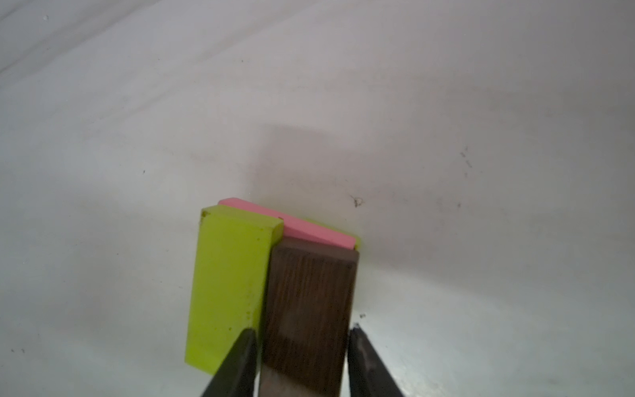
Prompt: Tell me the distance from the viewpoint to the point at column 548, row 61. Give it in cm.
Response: About 10.9 centimeters

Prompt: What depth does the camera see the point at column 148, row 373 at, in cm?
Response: About 17.0 centimeters

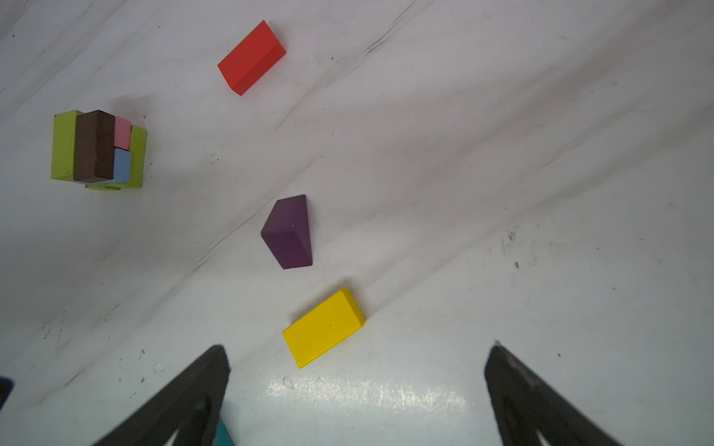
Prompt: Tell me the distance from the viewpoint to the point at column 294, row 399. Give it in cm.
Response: About 22.7 centimeters

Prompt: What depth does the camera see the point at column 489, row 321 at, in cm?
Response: About 19.3 centimeters

